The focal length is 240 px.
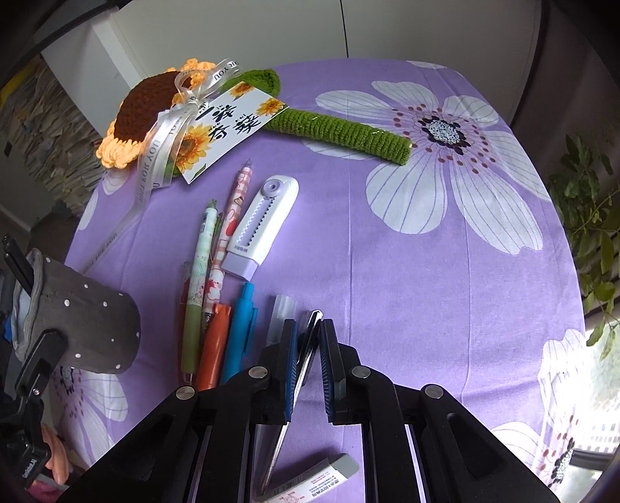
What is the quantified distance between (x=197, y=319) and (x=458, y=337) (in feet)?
0.52

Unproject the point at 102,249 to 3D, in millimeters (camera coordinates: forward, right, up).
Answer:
(196, -233, 18)

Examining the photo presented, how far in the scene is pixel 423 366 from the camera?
114 millimetres

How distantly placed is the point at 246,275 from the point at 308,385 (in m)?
0.07

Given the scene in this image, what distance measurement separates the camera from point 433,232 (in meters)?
0.14

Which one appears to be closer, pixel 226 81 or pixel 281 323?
pixel 281 323

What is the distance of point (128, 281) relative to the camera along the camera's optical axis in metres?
0.17

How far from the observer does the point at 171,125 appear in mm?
162

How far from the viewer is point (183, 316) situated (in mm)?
146

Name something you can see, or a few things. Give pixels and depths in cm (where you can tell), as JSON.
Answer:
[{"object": "pink patterned pen", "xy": [228, 231], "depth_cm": 15.9}, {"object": "plant", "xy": [592, 216]}, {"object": "purple flowered tablecloth", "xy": [407, 271], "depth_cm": 13.7}, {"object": "clear pen", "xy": [281, 313]}, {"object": "white retractable eraser", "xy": [264, 224], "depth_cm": 14.9}, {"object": "orange pen", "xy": [214, 340], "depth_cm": 12.9}]

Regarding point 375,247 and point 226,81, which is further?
point 226,81

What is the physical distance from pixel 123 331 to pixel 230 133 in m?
0.18

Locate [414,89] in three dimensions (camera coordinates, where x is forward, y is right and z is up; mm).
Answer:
(213, 131, 215)

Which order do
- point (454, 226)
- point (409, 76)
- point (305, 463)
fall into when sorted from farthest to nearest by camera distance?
point (409, 76), point (454, 226), point (305, 463)

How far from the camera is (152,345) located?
0.471ft

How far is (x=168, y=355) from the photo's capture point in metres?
0.14

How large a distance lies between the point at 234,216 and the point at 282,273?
0.06 meters

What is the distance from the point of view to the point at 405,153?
0.15 m
